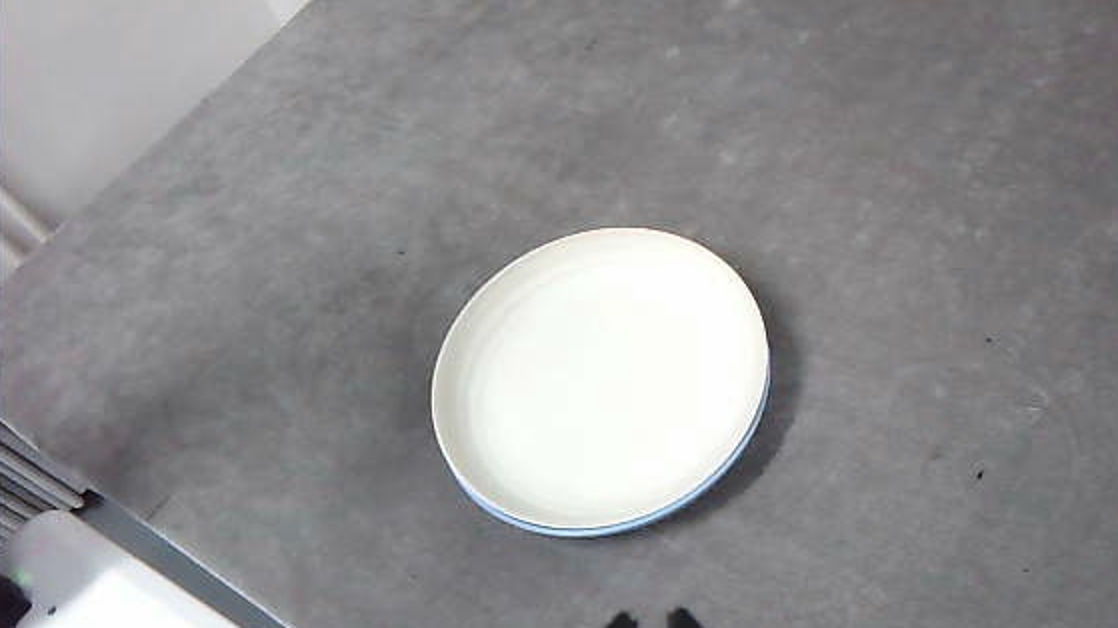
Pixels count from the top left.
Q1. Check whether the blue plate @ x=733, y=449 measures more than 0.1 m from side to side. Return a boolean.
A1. True

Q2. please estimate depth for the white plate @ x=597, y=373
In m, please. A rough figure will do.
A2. Looking through the camera, the white plate @ x=597, y=373 is about 0.55 m away.

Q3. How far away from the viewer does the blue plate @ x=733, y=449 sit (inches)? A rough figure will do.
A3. Looking through the camera, the blue plate @ x=733, y=449 is about 19 in away.

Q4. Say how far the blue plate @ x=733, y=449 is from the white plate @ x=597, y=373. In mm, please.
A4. As the crow flies, the blue plate @ x=733, y=449 to the white plate @ x=597, y=373 is 113 mm.

